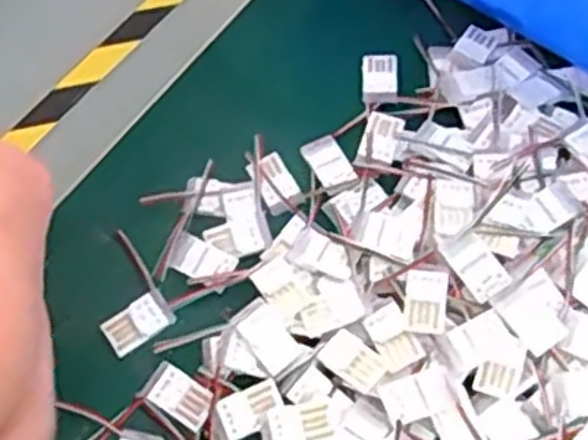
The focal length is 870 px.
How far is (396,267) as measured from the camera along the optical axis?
257mm

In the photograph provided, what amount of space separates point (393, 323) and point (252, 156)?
0.225ft

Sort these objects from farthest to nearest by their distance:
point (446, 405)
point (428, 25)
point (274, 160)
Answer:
point (428, 25), point (274, 160), point (446, 405)

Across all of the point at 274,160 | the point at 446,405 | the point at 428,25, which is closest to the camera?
the point at 446,405

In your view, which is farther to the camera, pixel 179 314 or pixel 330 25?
pixel 330 25

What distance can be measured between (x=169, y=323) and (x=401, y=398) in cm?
7.0

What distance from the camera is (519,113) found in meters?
0.282

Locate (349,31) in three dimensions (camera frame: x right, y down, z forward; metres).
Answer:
(0.020, -0.068, 0.311)

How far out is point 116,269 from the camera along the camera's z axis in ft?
0.877

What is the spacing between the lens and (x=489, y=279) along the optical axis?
251mm

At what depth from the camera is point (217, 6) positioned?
4.233 ft

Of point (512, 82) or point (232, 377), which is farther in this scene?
point (512, 82)

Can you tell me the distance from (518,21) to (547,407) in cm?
13.2

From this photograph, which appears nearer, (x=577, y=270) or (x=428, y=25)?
(x=577, y=270)

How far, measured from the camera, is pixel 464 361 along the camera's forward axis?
24.6 cm

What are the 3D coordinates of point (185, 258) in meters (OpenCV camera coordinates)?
(-0.033, 0.012, 0.265)

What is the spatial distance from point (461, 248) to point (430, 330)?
2.5cm

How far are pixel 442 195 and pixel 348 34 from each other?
82mm

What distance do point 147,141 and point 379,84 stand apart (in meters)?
0.081

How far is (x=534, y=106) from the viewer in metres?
0.284

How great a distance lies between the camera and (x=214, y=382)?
24.7 centimetres

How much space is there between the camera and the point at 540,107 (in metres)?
0.284

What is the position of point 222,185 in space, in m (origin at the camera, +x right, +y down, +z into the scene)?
(-0.023, -0.011, 0.275)
